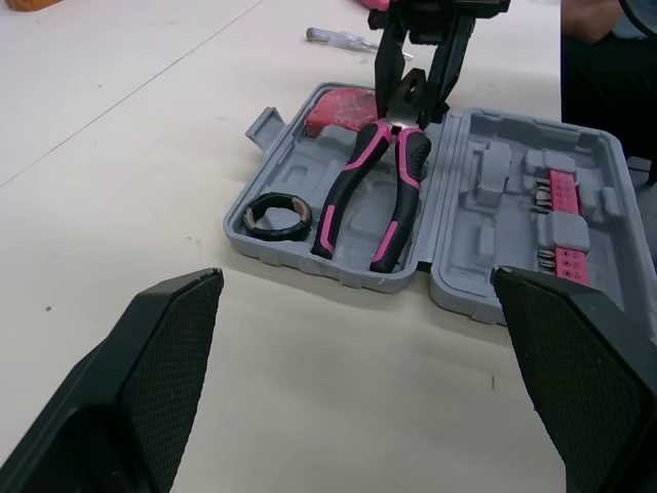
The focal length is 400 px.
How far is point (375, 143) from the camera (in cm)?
25.8
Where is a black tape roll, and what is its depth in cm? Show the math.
Location: (281, 200)
Endpoints: (243, 216), (311, 216)
Size in pixels = 311 - 243 = 68 px
True size ≈ 4.2 cm
Depth = focal length * true size / size in pixels = 400 * 4.2 / 68 = 24.7 cm
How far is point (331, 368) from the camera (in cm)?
20.3
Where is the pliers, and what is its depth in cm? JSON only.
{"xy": [397, 122], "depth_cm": 26.5}
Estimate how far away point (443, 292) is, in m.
0.212
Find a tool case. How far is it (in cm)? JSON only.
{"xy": [479, 223], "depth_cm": 25.9}
